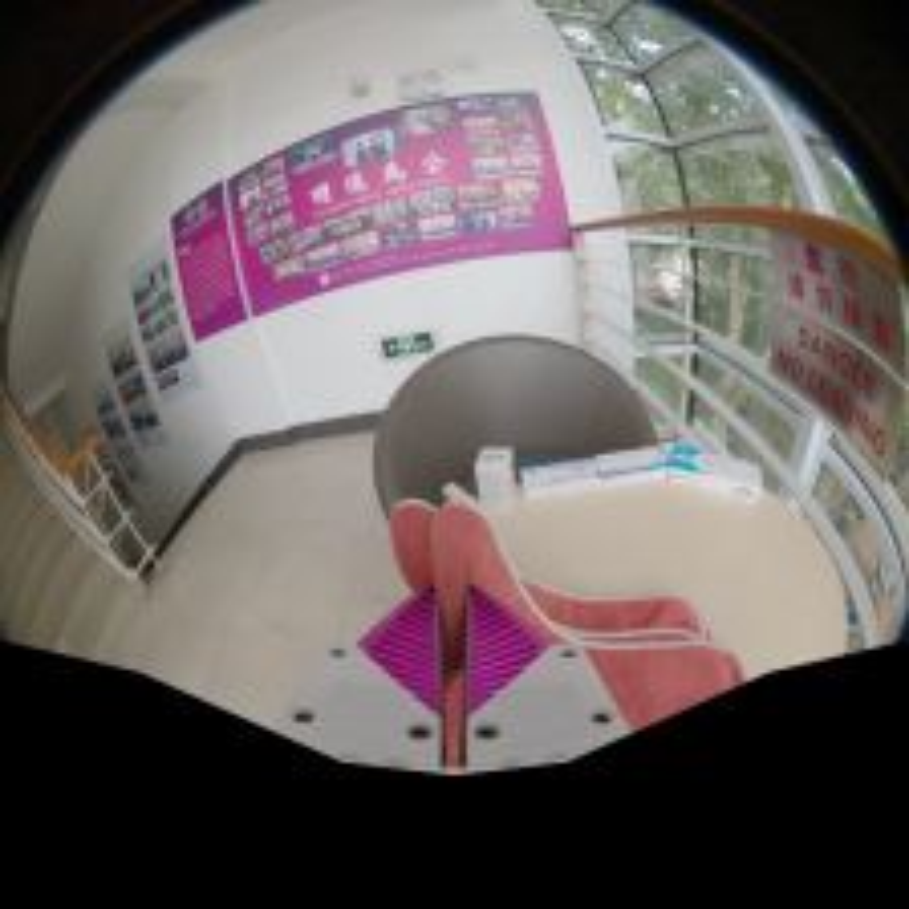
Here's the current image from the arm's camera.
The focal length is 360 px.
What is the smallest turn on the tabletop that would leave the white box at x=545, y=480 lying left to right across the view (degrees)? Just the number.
3
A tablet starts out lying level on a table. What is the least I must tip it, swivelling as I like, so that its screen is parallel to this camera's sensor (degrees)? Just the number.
59
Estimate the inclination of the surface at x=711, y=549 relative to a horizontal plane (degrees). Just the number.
0
